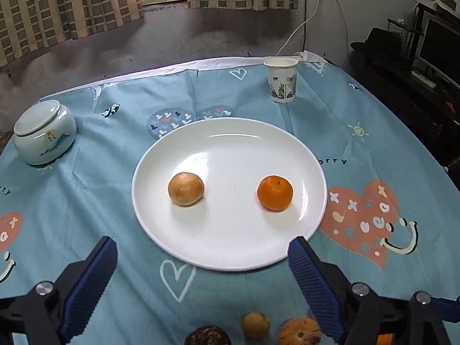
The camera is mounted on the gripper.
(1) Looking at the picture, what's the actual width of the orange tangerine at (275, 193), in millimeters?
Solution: roughly 46 millimeters
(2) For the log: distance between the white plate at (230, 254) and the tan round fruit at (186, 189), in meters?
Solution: Somewhere around 0.096 meters.
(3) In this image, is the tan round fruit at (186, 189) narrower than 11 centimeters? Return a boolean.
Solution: true
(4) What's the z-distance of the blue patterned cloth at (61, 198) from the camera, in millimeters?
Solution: Close to 342 millimeters.
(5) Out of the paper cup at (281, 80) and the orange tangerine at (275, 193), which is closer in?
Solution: The orange tangerine, by the look of it.
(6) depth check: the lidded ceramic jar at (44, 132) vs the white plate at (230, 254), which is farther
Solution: The lidded ceramic jar is the more distant one.
